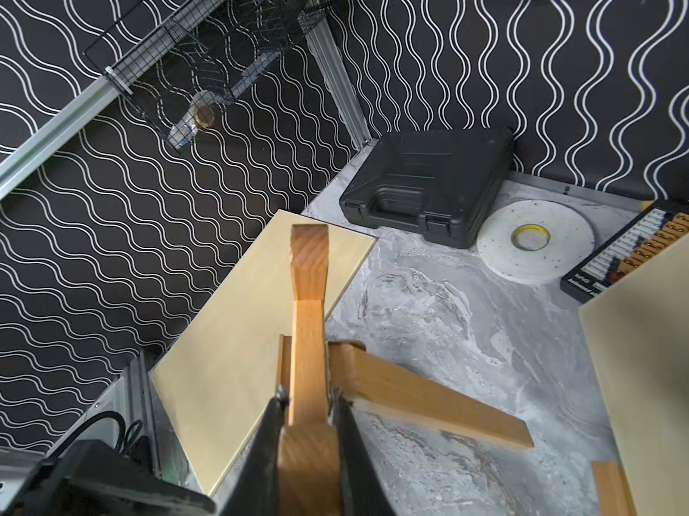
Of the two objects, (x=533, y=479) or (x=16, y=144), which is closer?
(x=533, y=479)

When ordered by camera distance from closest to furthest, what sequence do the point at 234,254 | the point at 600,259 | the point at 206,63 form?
1. the point at 600,259
2. the point at 206,63
3. the point at 234,254

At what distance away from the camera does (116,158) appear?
459mm

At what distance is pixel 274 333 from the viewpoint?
50.2 cm

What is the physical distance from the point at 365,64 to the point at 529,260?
17.73 inches

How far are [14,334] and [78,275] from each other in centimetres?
14.3

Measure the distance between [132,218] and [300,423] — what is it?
0.60 meters

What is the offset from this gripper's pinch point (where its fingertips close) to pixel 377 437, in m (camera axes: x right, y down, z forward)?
(0.047, 0.151, 0.261)

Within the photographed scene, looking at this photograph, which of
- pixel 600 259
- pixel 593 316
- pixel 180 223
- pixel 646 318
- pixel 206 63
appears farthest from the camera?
pixel 180 223

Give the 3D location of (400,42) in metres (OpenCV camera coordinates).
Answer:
(0.091, -0.338, 0.494)

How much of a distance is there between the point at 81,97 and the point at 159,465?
1.814 feet

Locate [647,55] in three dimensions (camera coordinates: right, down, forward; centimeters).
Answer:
(29.8, -18.8, 31.9)

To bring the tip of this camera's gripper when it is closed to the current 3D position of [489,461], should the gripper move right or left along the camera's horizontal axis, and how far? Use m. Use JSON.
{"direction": "right", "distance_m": 0.152}

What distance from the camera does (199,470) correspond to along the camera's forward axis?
1.367 ft

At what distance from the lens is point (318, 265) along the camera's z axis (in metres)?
0.09

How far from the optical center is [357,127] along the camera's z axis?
707 millimetres

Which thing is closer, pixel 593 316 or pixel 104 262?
pixel 593 316

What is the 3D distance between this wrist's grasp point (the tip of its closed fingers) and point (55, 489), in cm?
15.9

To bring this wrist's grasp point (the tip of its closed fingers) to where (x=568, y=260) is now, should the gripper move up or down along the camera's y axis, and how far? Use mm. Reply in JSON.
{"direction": "up", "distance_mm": 46}

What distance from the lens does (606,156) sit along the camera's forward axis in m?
0.41

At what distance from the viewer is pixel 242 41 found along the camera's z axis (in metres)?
0.51

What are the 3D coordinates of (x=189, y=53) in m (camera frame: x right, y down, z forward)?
(-0.267, -0.329, 0.465)

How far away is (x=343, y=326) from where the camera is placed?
45.8 cm

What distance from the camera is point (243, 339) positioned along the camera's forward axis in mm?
523

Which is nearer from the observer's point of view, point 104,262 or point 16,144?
point 16,144

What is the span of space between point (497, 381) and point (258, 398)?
0.33m

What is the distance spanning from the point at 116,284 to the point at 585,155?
2.645ft
